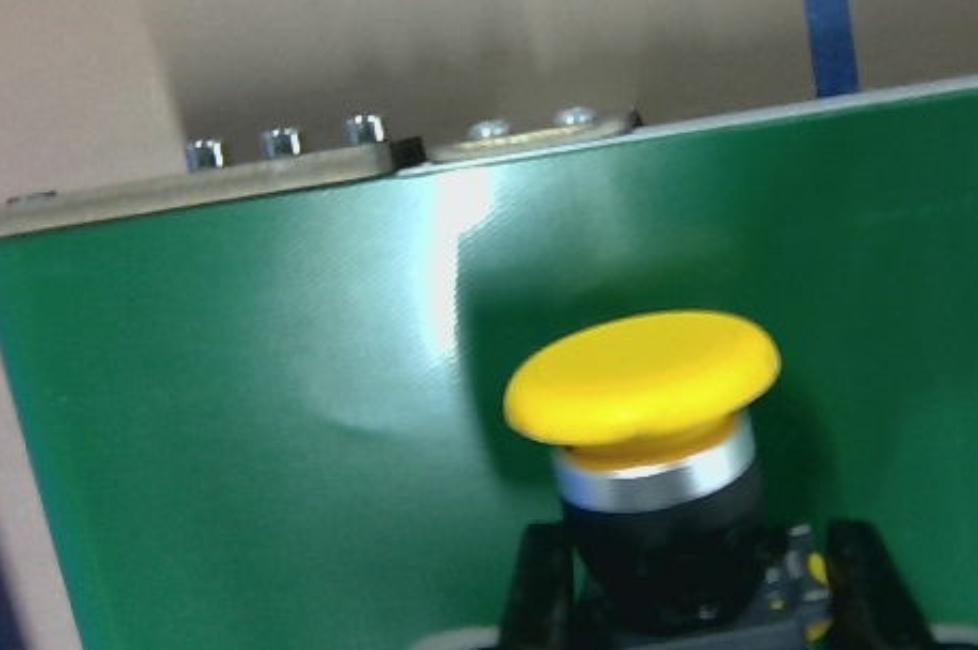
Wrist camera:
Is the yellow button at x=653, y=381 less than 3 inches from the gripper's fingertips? Yes
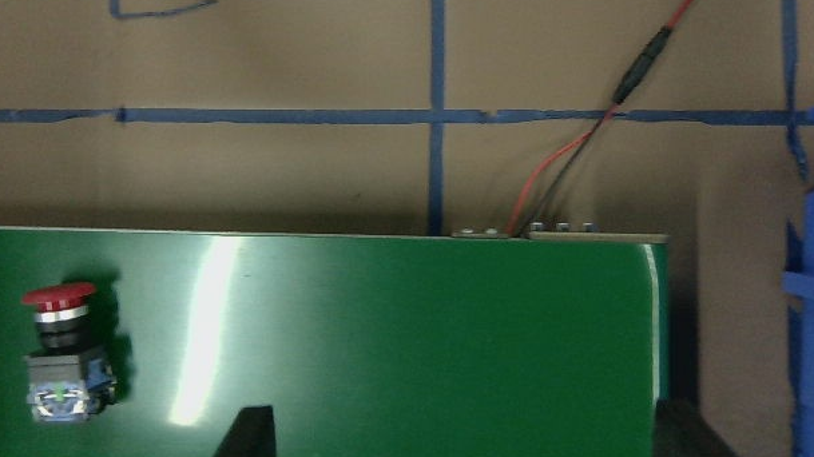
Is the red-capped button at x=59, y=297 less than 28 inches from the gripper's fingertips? Yes
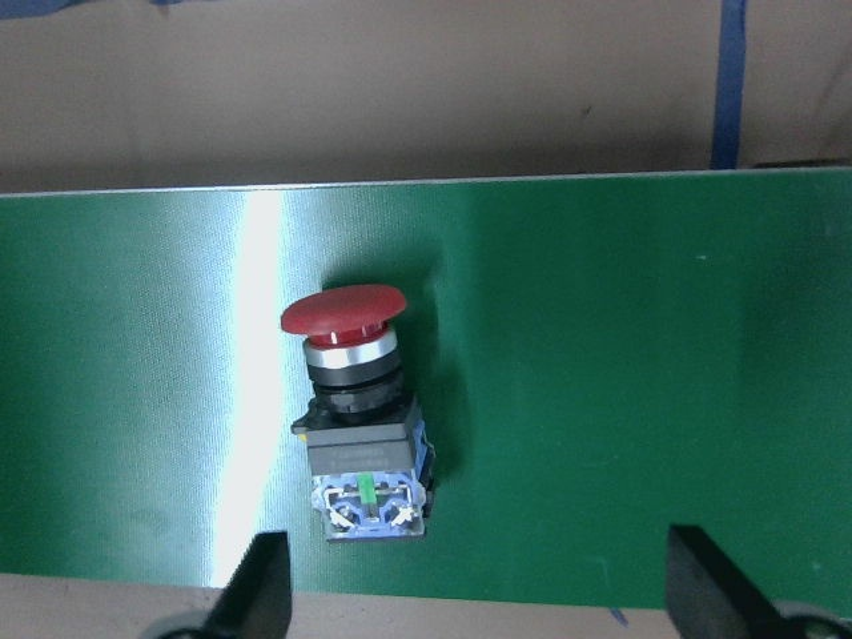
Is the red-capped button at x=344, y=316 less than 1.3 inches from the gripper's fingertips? No
